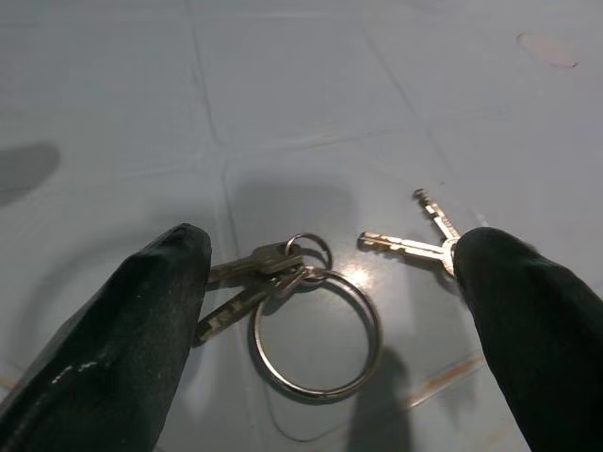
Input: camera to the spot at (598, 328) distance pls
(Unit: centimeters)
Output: 6.0 centimetres
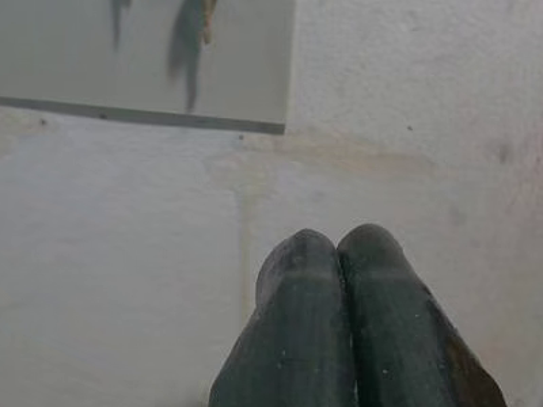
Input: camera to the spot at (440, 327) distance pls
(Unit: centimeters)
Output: 6.7 centimetres
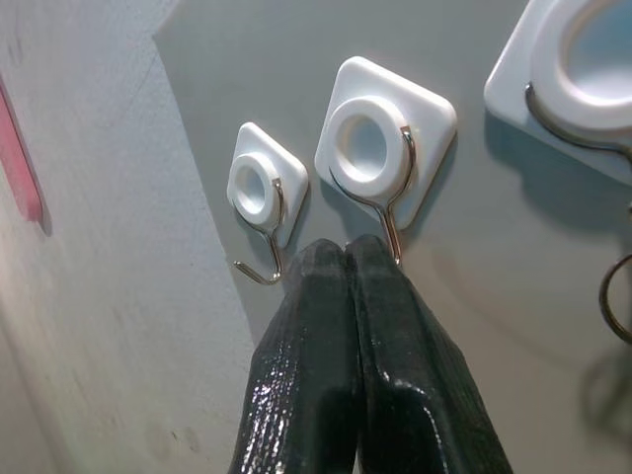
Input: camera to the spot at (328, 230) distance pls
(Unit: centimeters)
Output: 14.2 centimetres
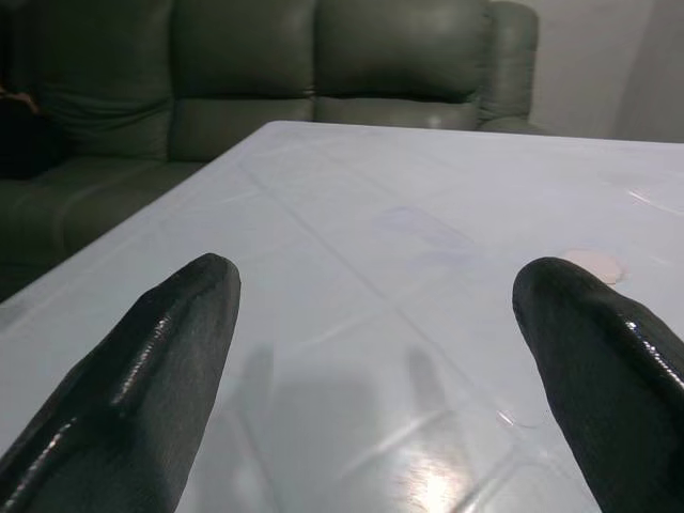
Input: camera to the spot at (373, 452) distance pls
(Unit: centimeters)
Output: 17.8 centimetres
